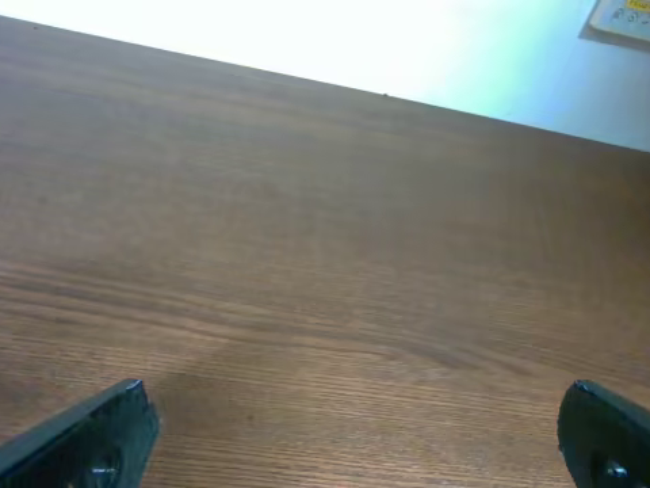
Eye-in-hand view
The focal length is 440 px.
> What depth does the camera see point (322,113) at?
approx. 52.3 cm
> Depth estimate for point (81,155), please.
approx. 38.1 cm
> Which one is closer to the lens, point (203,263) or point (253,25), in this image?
point (203,263)
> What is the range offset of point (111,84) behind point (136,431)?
approx. 39.0 cm
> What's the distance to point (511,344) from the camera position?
approx. 30.7 cm
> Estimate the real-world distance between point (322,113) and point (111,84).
approx. 22.9 cm
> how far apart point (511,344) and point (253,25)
approx. 47.3 cm
